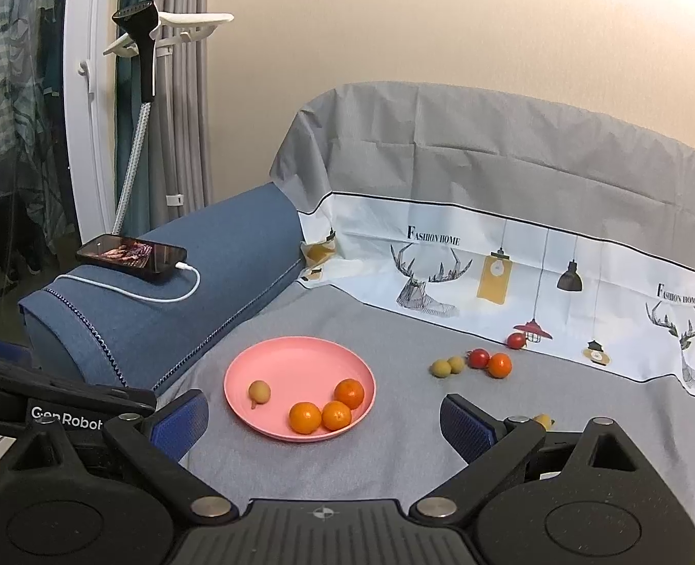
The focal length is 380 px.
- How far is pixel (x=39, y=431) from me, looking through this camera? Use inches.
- about 2.6 inches
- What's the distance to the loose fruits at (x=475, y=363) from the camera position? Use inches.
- about 22.4 inches
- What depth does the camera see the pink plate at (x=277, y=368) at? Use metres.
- about 0.526 metres
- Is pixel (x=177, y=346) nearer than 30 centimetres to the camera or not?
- no
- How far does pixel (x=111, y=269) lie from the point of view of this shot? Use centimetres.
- about 43.2 centimetres
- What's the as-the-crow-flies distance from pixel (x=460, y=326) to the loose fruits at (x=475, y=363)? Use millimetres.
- about 116 millimetres
